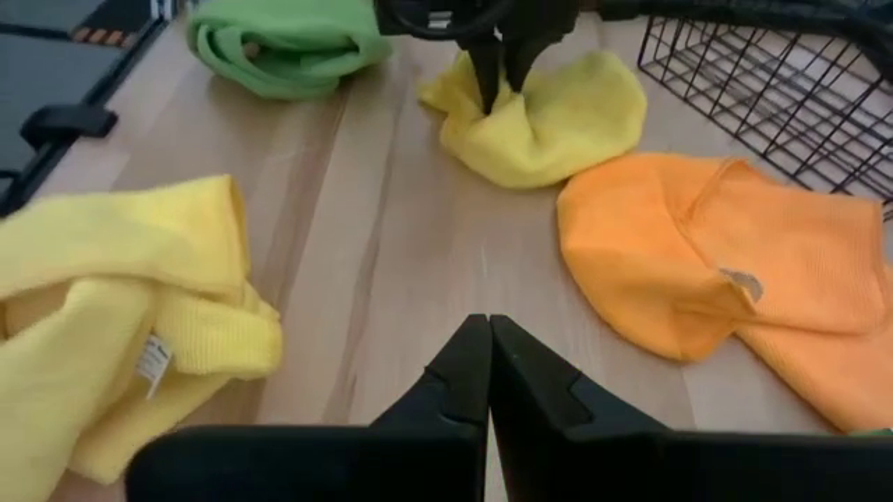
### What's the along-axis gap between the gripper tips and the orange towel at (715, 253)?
0.18 m.

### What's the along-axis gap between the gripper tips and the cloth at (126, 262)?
0.07 m.

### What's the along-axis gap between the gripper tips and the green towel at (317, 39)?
0.27 m.

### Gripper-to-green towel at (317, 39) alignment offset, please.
0.11 m to the left / 0.09 m up.

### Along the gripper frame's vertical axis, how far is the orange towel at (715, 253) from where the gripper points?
0.05 m down.

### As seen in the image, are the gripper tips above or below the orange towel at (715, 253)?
Below.

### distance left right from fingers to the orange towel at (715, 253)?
0.16 m to the right.

